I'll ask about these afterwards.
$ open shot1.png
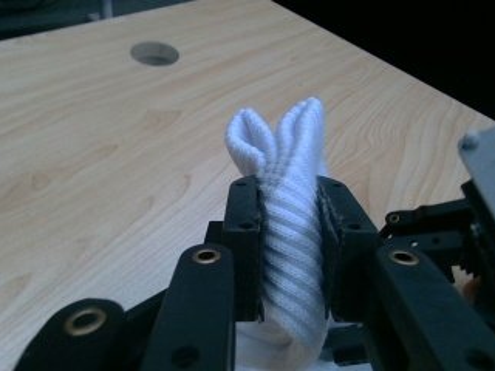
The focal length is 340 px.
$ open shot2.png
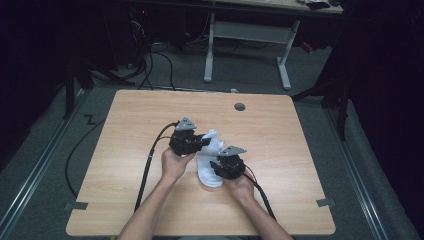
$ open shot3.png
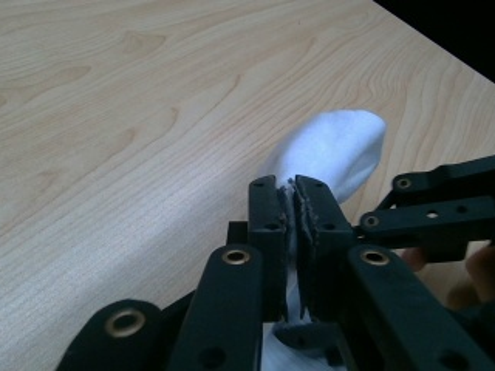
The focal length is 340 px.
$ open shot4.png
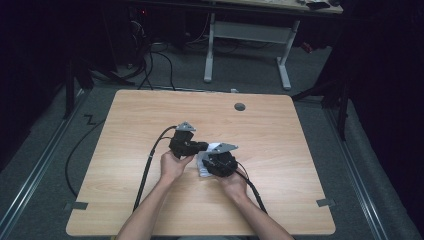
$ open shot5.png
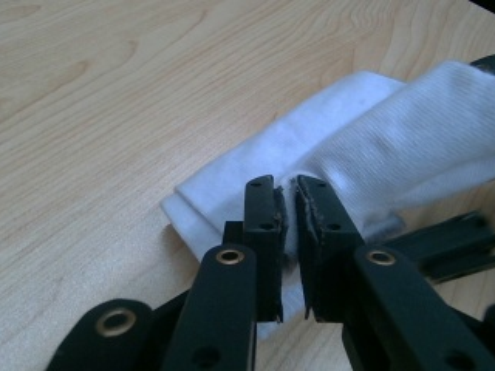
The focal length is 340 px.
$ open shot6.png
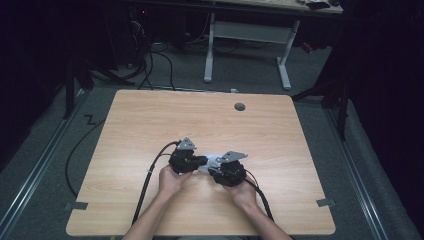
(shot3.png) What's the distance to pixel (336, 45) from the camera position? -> About 325 mm.
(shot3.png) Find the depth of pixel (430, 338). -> Somewhere near 49 mm.
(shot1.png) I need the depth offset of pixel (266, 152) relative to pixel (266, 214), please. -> Roughly 27 mm farther from the camera.
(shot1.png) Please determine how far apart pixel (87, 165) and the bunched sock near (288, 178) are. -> The distance is about 188 mm.
